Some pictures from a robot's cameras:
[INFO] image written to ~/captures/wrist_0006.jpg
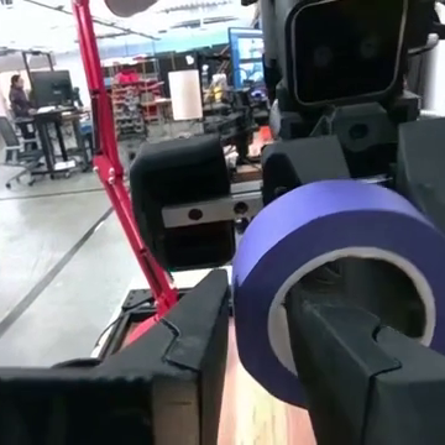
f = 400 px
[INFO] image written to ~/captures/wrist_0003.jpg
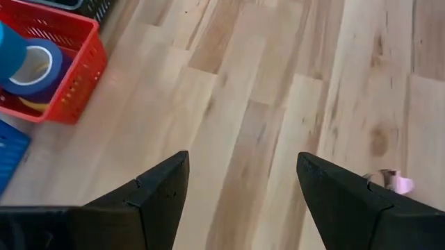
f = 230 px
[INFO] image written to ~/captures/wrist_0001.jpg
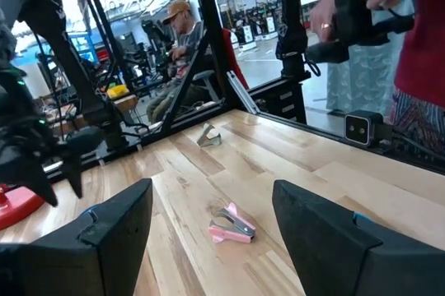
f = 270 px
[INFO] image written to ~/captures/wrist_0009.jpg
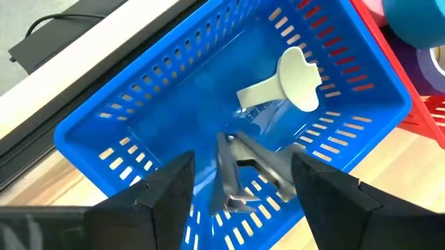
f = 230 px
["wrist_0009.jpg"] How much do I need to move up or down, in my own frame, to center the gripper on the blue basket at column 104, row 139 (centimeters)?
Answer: up: 0.9 cm
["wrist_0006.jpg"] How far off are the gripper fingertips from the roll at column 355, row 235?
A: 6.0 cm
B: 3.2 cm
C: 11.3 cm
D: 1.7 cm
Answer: B
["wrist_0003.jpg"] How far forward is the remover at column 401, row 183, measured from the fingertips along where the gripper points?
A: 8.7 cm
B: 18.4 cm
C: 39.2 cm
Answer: A
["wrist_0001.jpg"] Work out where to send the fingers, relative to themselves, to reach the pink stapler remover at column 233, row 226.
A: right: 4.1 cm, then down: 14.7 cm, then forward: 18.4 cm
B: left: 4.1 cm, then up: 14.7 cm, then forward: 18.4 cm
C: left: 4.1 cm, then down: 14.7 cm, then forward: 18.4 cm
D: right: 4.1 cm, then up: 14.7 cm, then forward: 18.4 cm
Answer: A
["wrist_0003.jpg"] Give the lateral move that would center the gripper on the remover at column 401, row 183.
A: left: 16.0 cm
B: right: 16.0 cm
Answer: B
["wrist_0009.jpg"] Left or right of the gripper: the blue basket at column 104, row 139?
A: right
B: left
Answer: B
